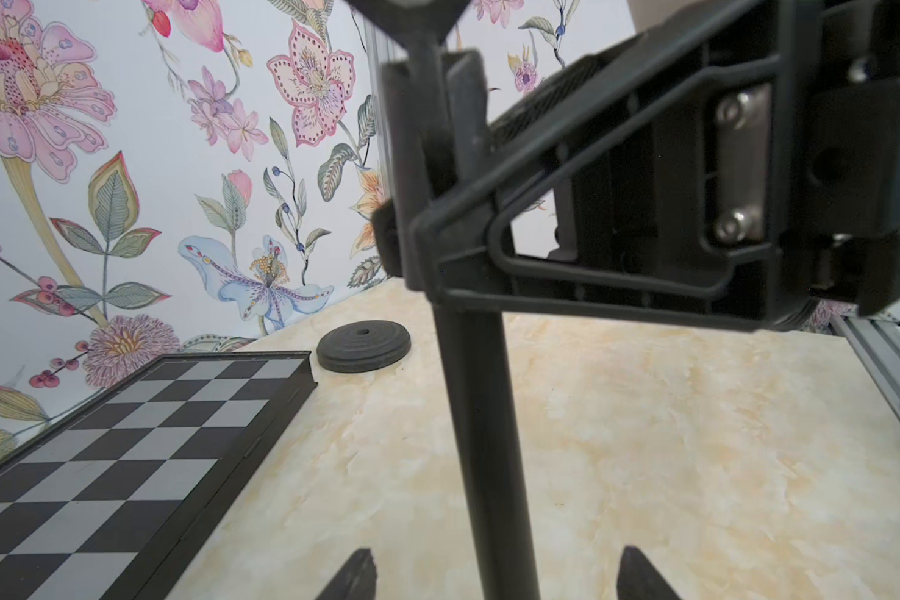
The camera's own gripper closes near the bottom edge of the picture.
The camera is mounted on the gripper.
Query: Should the jaws be shifted right to match up with the chessboard near (59, 546)?
[1] No
[2] Yes
Result: 1
Query: How far to go forward till I'm level with the round black ribbed base disc near (364, 345)?
[1] 37 centimetres
[2] 8 centimetres
[3] 17 centimetres
Result: 1
Query: Checking alignment with the round black ribbed base disc near (364, 345): does the arm go left or right?
[1] right
[2] left
Result: 2
Query: 5 centimetres forward along the gripper axis — would that still leave it short of the chessboard near (59, 546)?
[1] No
[2] Yes
Result: 2
